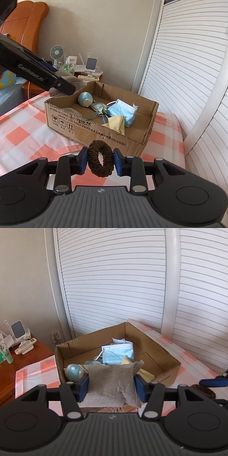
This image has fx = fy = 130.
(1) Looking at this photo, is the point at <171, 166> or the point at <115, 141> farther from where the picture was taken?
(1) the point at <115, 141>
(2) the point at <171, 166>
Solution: 1
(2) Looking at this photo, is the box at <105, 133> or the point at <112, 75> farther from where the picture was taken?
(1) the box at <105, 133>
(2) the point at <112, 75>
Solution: 2
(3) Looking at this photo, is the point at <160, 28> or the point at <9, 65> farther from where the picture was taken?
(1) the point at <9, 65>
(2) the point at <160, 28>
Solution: 2
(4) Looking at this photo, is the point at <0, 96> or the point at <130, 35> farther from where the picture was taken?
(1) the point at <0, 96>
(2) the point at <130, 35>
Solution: 2
